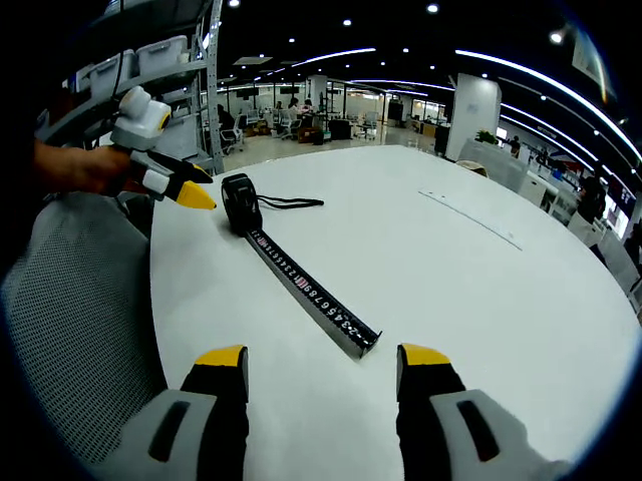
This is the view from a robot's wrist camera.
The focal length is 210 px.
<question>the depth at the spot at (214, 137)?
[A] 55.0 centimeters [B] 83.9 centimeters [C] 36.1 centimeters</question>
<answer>[B] 83.9 centimeters</answer>
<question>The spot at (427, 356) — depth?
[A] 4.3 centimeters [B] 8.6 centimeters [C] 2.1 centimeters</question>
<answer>[B] 8.6 centimeters</answer>
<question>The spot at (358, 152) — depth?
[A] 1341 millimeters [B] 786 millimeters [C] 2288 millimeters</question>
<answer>[B] 786 millimeters</answer>
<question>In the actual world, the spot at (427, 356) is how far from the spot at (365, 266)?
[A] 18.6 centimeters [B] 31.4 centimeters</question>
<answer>[A] 18.6 centimeters</answer>
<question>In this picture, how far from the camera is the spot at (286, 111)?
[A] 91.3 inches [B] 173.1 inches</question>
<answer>[B] 173.1 inches</answer>
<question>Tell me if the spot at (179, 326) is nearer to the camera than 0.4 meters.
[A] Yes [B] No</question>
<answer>[A] Yes</answer>
